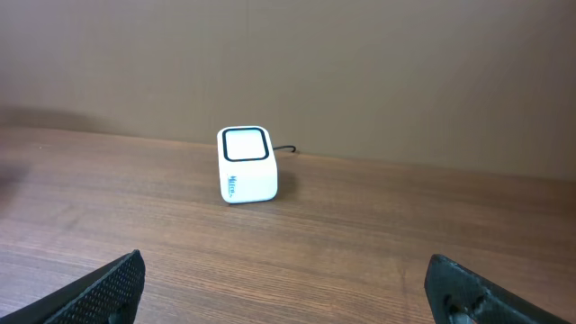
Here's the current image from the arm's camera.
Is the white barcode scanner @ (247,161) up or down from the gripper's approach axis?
down
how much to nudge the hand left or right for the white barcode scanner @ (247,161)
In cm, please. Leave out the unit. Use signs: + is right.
-6.3
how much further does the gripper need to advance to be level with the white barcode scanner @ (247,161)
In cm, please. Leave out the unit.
35.0
